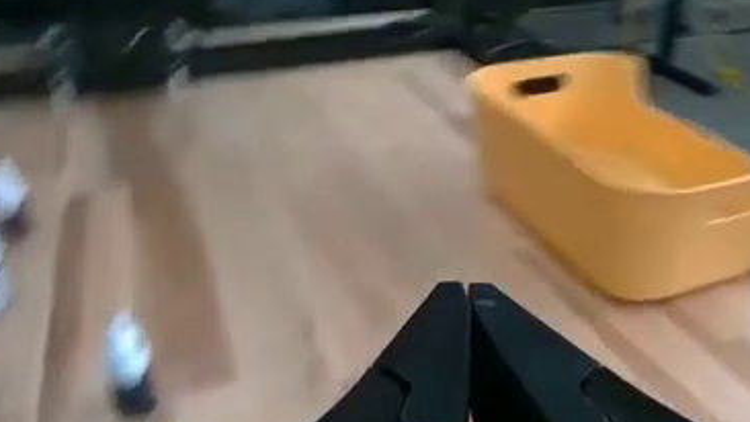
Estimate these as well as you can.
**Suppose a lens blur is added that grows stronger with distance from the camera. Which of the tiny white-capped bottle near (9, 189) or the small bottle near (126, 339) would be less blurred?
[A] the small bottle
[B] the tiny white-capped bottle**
A

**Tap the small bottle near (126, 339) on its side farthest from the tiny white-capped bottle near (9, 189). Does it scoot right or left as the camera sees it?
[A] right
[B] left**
B

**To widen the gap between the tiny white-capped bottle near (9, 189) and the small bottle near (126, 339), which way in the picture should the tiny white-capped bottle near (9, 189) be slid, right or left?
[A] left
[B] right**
A

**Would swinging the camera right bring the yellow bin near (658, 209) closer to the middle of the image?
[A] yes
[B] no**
A

